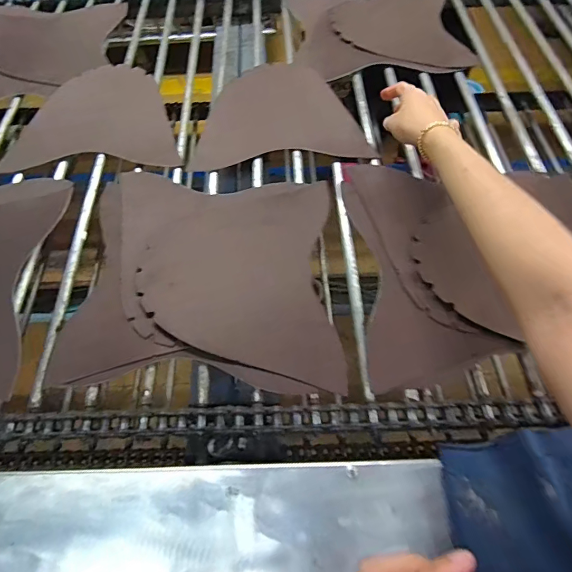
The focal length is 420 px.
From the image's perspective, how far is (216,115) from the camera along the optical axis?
614 millimetres

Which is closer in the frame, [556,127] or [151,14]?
[556,127]

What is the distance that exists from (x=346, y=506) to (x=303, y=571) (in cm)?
6.0

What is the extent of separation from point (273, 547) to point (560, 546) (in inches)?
8.90

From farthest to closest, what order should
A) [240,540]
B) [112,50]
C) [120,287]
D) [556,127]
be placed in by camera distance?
1. [112,50]
2. [556,127]
3. [120,287]
4. [240,540]

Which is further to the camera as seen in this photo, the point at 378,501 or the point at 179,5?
the point at 179,5

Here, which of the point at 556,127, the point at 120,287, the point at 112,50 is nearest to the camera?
the point at 120,287

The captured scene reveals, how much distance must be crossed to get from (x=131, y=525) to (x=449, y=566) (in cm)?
27.4

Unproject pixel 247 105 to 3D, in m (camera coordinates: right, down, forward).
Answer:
(-0.060, -0.280, 0.612)

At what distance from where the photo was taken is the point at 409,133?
46.1cm

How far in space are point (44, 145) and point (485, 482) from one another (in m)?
0.69

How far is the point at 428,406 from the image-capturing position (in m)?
0.46

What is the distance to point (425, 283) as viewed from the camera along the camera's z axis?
0.50 m

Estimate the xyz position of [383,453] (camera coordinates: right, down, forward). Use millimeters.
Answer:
(151, 253, 721)

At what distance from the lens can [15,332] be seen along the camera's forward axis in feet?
1.57

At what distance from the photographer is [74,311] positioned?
49.0 centimetres

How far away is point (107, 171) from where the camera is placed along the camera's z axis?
0.57 meters

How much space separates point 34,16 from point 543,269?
95.1cm

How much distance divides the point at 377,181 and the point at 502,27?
0.47 metres

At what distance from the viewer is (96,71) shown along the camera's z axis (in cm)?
67.1

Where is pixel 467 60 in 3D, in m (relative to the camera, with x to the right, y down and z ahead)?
(0.310, -0.389, 0.688)

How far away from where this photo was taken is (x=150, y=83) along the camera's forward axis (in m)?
0.66
